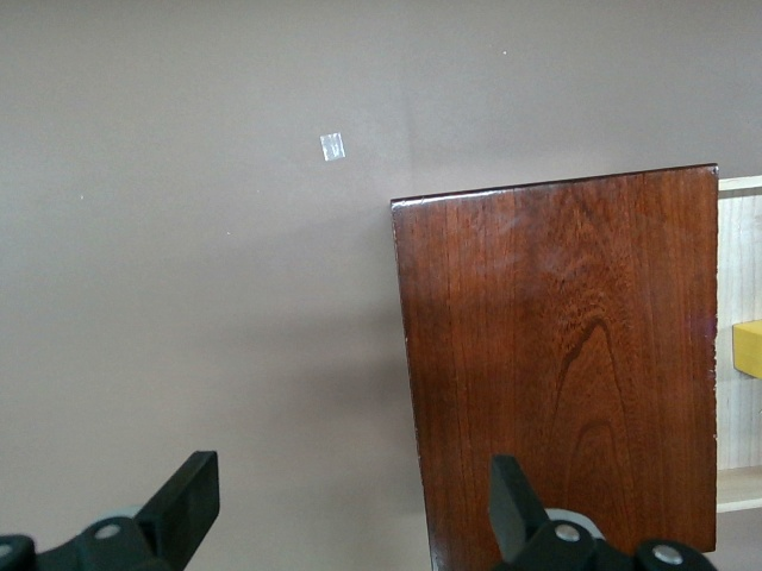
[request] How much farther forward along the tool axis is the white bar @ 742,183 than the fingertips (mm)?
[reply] 241 millimeters.
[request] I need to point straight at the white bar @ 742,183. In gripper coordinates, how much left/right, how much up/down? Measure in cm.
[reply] Right by 31.7 centimeters and up by 13.3 centimeters.
